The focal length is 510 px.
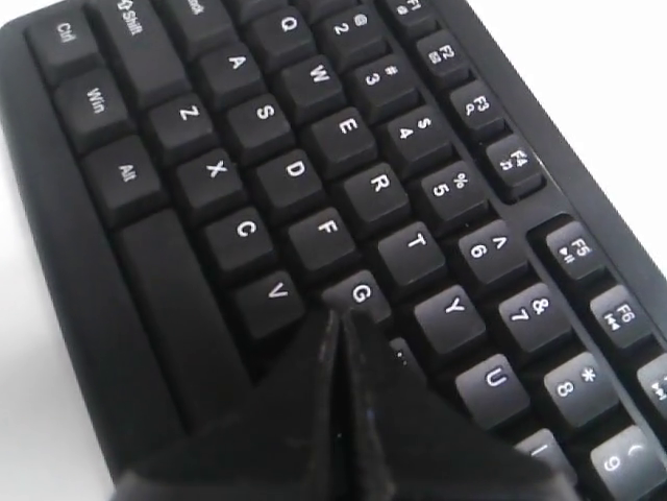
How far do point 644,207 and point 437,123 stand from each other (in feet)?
0.255

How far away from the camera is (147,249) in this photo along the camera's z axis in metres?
0.133

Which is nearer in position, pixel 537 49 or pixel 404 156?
pixel 404 156

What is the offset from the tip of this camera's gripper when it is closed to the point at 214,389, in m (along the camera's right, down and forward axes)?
(-0.030, 0.004, 0.002)

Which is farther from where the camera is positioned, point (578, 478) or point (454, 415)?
point (578, 478)

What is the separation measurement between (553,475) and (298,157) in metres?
0.103

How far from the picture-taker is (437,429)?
68 mm

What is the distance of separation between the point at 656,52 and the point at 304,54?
128 mm

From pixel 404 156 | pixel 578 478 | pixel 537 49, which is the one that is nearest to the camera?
pixel 578 478

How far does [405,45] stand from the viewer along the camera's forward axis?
154 millimetres

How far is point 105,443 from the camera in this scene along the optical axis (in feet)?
0.405

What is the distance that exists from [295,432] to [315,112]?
10.0cm

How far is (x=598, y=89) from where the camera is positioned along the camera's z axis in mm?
179

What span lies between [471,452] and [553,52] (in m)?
0.162

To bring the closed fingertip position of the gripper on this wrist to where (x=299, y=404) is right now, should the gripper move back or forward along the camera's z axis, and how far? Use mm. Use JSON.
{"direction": "back", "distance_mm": 46}

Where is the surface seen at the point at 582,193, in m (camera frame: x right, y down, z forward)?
(0.069, -0.010, 0.143)

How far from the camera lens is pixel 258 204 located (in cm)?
13.8

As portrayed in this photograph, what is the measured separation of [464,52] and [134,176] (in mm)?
102

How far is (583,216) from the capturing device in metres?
0.141

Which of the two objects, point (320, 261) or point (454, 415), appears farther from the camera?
point (320, 261)

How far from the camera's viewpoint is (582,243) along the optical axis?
13.5cm

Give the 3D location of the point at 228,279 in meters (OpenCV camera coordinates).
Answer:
(-0.026, 0.012, 0.131)

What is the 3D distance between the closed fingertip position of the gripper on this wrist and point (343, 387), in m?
0.016

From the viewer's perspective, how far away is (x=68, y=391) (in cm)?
13.9

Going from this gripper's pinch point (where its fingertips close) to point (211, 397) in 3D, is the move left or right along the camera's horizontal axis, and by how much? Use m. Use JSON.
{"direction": "left", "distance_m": 0.030}

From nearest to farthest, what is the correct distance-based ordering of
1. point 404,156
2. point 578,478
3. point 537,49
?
point 578,478 < point 404,156 < point 537,49

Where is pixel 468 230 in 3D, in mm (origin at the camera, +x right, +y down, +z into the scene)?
(36, 0, 137)
